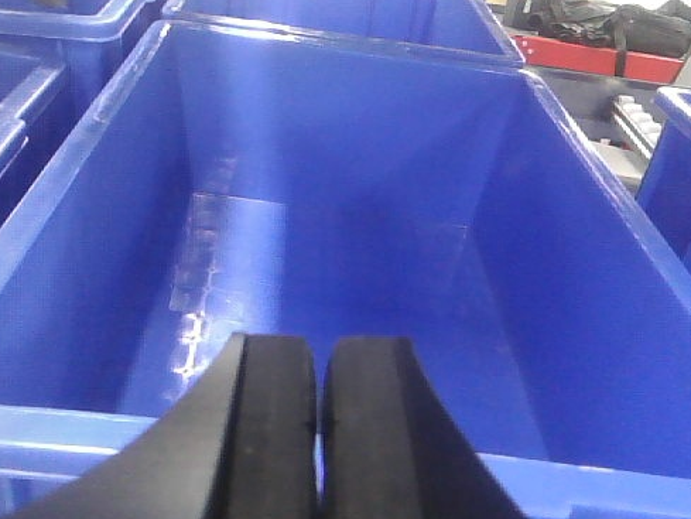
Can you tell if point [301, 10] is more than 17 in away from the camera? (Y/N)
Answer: Y
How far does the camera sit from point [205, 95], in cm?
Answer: 61.4 cm
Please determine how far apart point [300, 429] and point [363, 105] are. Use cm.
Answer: 56.4 cm
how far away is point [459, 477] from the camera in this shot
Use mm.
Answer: 82 mm
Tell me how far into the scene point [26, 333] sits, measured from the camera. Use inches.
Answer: 12.6 in
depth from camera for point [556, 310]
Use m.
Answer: 0.498 m
